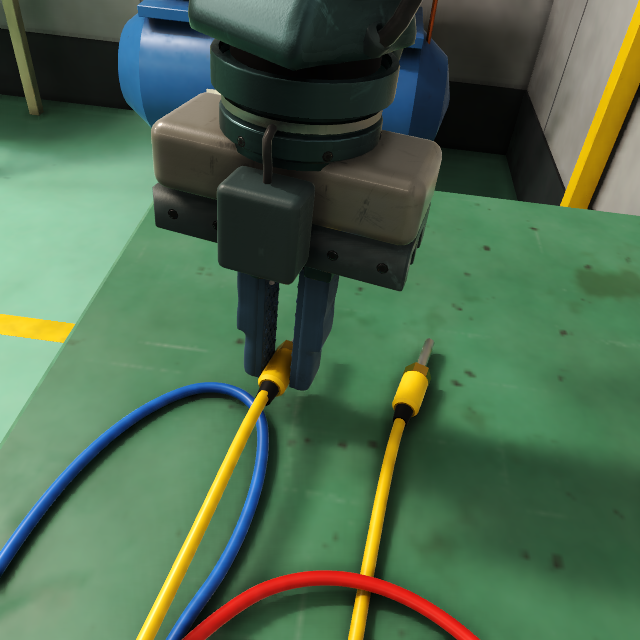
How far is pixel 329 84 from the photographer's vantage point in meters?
0.20

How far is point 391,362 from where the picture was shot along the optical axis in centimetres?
37.2

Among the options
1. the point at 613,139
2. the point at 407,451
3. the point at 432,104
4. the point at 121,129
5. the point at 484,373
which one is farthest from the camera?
the point at 121,129

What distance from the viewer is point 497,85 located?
2.28m

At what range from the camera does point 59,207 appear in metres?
1.92

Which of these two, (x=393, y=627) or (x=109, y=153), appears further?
(x=109, y=153)

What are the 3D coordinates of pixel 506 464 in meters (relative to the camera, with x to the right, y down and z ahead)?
(0.098, 0.076, 0.321)

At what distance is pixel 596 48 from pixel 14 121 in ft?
6.68

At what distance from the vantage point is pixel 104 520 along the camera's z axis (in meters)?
0.28

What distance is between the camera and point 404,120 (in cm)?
177.1

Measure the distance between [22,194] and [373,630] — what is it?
6.674ft

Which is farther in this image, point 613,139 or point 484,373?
point 613,139

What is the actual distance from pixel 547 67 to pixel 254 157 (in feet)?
7.00

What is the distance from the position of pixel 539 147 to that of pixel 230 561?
199.5 cm

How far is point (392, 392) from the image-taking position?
0.35 meters

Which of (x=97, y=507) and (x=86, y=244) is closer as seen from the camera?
(x=97, y=507)

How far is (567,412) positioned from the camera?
35.2 cm

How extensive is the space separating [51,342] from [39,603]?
1.33 metres

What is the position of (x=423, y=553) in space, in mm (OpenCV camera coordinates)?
(47, 107, 280)

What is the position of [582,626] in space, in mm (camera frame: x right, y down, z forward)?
(112, 131, 261)

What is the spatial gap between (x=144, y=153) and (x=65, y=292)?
0.81 metres

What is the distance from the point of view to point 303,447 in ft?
1.05

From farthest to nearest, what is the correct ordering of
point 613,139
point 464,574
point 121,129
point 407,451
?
1. point 121,129
2. point 613,139
3. point 407,451
4. point 464,574
